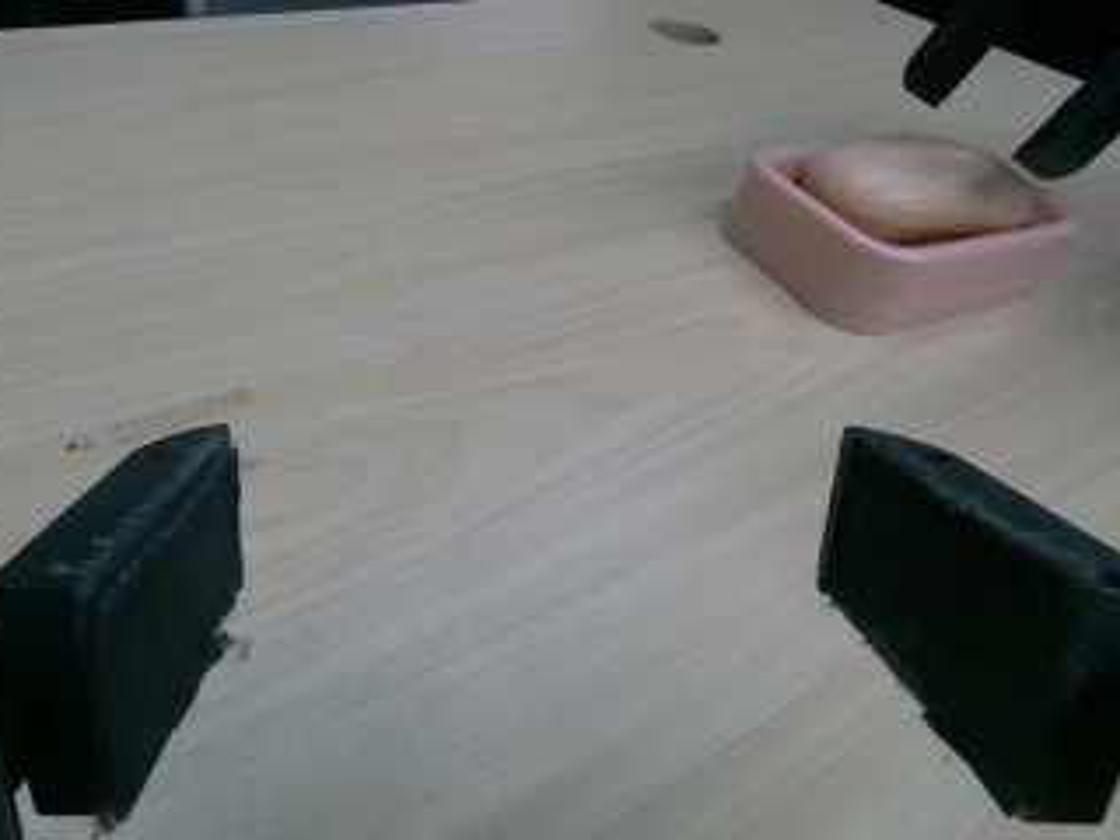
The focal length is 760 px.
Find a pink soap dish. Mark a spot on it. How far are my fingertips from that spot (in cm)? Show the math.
Where the fingertips would meet: pixel (530, 470), depth ≈ 11.4 cm
Pink soap dish: pixel (880, 288), depth ≈ 27.3 cm
Ahead = object depth - fingertip depth = 27.3 - 11.4 = 15.9 cm
Right of the fingertips ≈ 14.0 cm
Down from the fingertips ≈ -5.5 cm
Straight-line distance = √(ahead² + right² + down²) = √(15.9² + 14.0² + (-5.5)²) = 21.9 cm
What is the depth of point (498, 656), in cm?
17.6
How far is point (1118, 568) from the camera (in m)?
0.066
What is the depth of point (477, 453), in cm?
22.0
